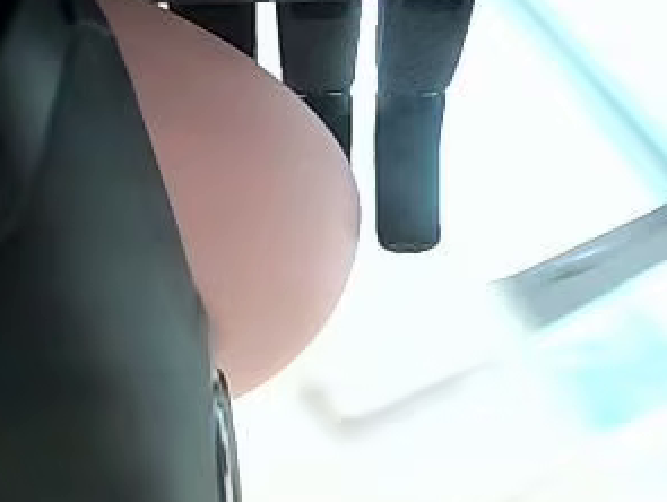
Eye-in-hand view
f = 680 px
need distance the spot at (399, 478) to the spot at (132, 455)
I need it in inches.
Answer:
24in
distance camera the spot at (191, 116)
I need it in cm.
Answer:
8cm
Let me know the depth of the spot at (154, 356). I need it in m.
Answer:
0.07m
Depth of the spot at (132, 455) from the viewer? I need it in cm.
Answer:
7cm
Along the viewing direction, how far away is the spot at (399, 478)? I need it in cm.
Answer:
64cm
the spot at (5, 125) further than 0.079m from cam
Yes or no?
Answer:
No
